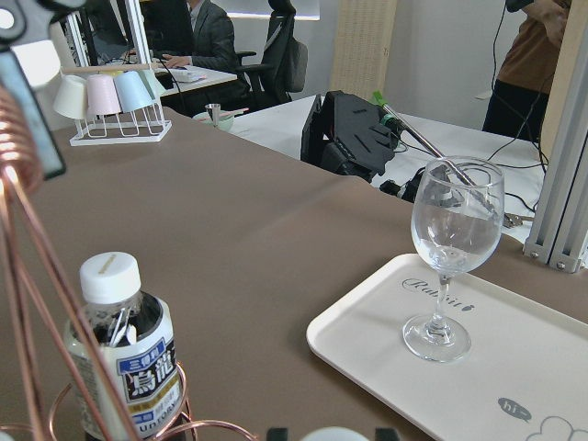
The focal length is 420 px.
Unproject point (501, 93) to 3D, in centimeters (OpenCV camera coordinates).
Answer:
(68.8, -42.1, 141.6)

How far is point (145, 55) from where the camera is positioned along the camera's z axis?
4.042 ft

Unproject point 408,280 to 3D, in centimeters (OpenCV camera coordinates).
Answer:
(14.4, 7.8, 54.1)

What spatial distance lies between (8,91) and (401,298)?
471 millimetres

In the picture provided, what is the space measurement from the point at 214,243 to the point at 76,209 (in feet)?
0.987

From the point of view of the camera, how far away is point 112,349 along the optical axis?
0.773ft

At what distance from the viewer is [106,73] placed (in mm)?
1003

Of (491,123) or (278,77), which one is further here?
(278,77)

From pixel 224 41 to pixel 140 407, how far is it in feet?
8.736

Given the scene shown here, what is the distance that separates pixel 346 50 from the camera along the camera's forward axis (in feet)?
9.008

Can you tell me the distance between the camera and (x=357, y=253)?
1.975ft

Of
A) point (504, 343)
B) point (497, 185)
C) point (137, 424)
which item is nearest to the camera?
point (137, 424)

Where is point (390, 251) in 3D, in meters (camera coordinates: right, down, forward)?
(0.136, 0.046, 0.602)

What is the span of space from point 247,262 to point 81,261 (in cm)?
24.8

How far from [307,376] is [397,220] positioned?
329 mm

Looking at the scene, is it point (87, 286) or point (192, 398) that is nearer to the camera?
point (87, 286)

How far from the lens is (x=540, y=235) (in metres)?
0.545

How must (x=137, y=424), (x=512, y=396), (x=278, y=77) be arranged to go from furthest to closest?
(x=278, y=77) > (x=512, y=396) > (x=137, y=424)

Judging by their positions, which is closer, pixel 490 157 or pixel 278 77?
pixel 490 157

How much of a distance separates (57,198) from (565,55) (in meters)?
1.132

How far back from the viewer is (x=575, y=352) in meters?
0.429

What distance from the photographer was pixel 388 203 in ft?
2.367

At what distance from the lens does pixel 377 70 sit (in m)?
2.661
